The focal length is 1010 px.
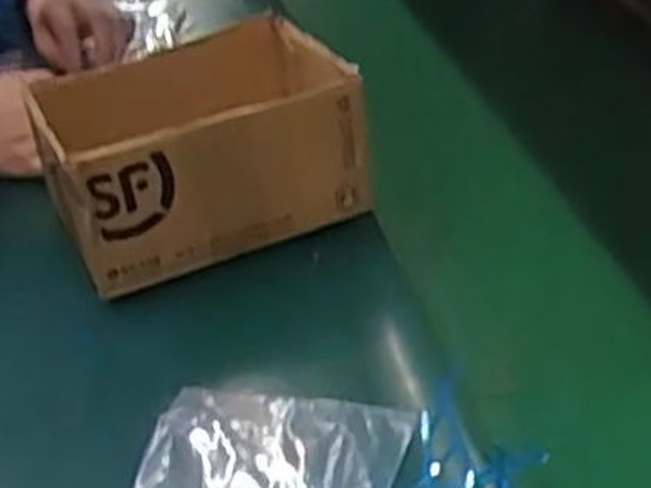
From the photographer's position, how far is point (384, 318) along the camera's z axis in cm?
70.1

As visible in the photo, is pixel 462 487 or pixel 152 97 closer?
pixel 462 487

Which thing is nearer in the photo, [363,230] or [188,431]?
[188,431]

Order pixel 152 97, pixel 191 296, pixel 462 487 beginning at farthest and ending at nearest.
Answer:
1. pixel 191 296
2. pixel 152 97
3. pixel 462 487

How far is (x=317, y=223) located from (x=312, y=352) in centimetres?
10.8

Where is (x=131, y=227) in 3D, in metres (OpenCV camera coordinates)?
(-0.120, -0.010, 0.618)

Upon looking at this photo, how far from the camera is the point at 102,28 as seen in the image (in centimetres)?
92.2

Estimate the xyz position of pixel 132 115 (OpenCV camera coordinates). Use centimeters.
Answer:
(-11.8, -7.9, 61.4)

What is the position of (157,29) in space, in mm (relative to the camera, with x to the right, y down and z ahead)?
(-180, -230, 1076)

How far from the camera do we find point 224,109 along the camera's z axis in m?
0.62

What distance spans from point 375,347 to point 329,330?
36mm

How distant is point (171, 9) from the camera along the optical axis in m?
1.09

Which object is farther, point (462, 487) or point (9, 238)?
point (9, 238)

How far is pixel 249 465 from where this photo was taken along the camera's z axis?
0.48 meters

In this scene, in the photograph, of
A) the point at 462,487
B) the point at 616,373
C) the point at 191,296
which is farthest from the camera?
the point at 191,296

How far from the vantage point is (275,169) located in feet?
2.12

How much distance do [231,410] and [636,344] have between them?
9.41 inches

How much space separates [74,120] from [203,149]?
0.276 feet

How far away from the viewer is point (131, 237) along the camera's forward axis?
62.1 centimetres

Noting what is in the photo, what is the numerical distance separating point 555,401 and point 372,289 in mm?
158

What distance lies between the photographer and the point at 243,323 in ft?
2.40

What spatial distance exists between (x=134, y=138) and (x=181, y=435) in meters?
0.19

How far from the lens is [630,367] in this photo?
0.58 m
